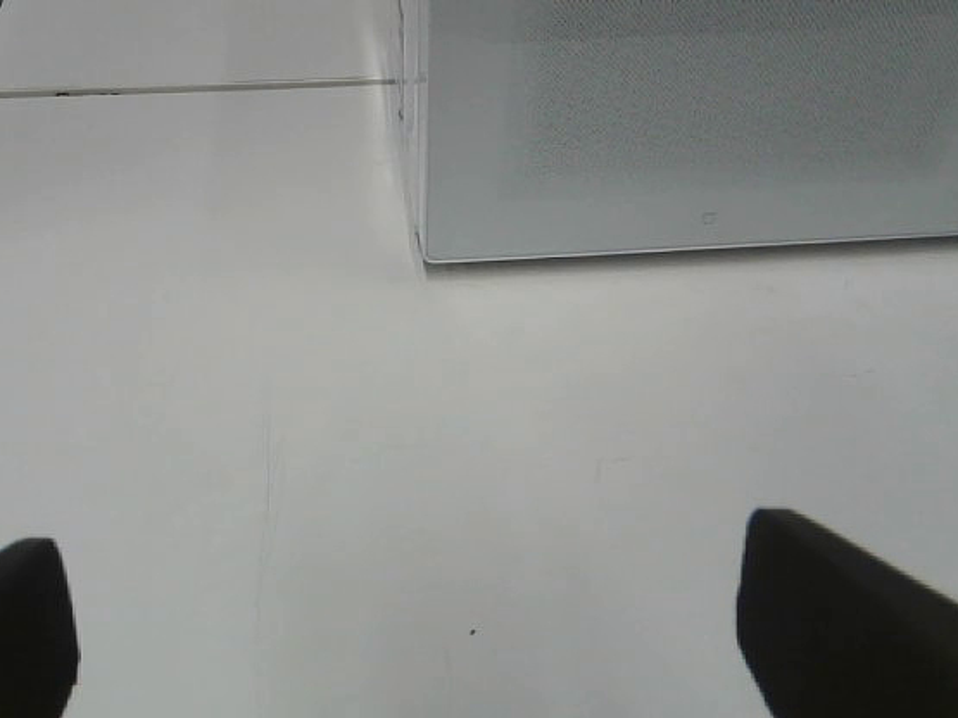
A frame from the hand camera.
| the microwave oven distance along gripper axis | 38.0 centimeters |
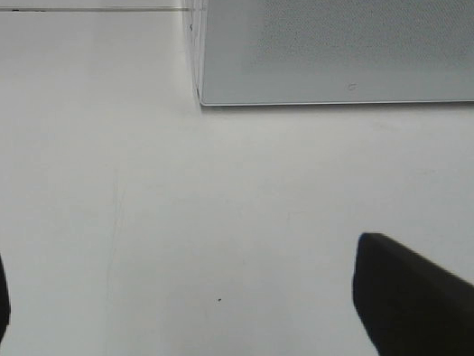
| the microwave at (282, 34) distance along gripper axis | 37.4 centimeters |
